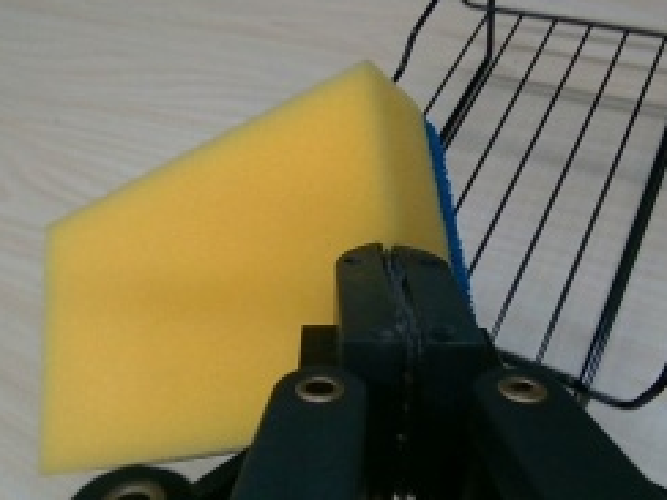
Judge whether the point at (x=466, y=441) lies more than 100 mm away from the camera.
no
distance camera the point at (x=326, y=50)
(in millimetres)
393 mm
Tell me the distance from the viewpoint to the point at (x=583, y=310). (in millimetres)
254 mm
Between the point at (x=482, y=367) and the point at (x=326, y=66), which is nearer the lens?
the point at (x=482, y=367)
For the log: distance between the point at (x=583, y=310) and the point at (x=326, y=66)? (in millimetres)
223 mm
